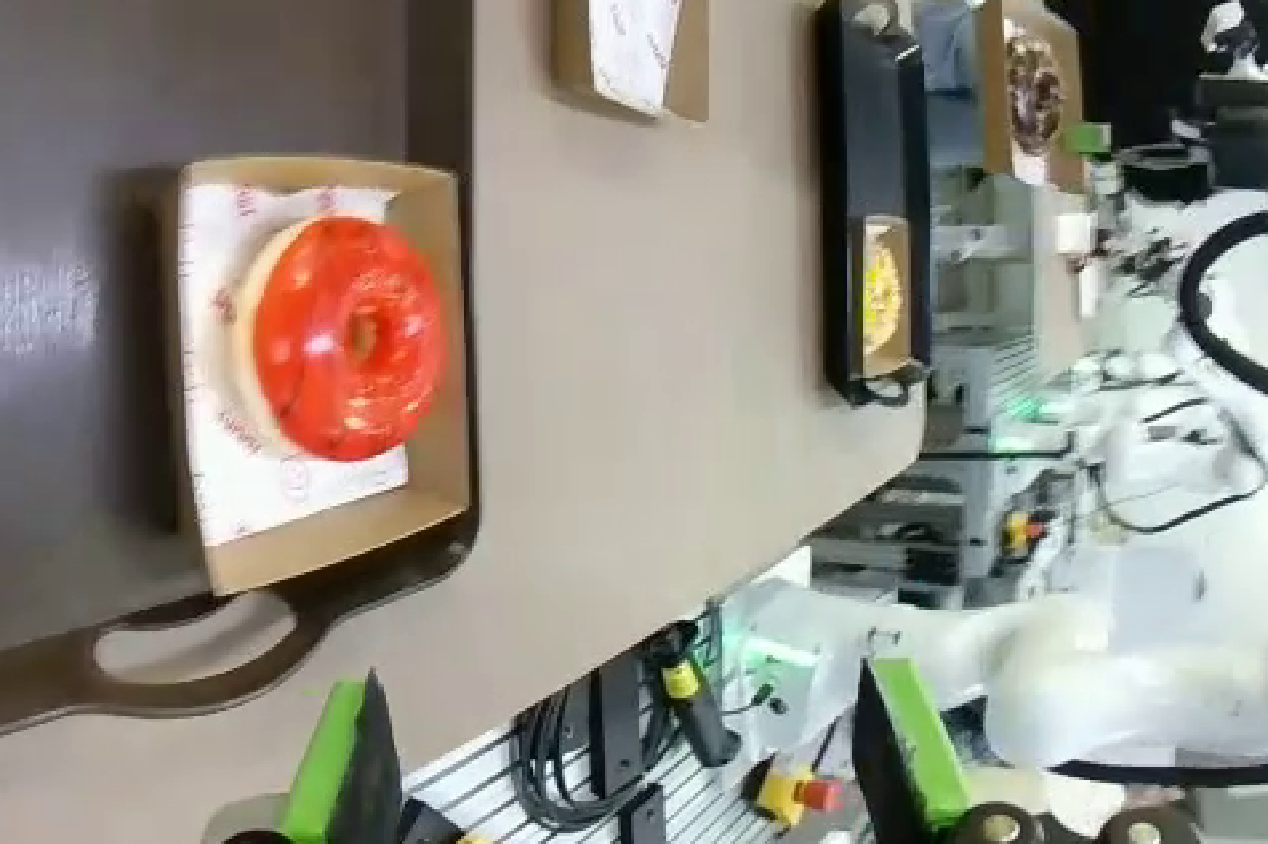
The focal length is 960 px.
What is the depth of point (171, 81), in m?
0.307
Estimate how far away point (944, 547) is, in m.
2.602
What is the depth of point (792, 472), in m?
0.795
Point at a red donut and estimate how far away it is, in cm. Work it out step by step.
Position in the image: (342, 336)
Edges: (348, 216), (348, 461)
Size in pixels = 461 - 216 = 245 px
Actual size ≈ 9.1 cm
Distance = focal length · actual size / size in pixels = 960 · 9.1 / 245 = 35.7 cm
